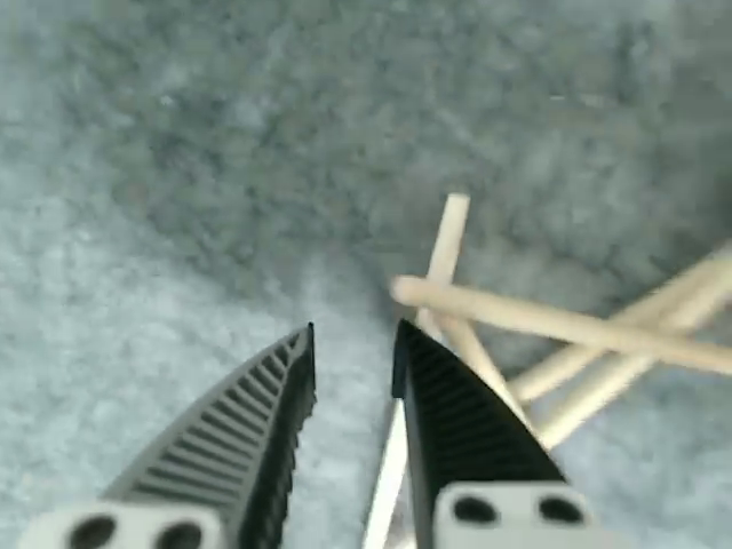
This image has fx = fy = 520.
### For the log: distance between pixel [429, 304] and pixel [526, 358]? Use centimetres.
The distance is about 2.9 cm.

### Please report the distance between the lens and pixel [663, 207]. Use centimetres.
Somewhere near 10.8 cm.

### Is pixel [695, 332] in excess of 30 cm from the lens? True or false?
false

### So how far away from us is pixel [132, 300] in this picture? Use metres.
0.112 m from the camera.

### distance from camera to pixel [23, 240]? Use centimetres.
Looks like 10.5 cm.

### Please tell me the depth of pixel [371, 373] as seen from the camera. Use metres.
0.124 m or so.

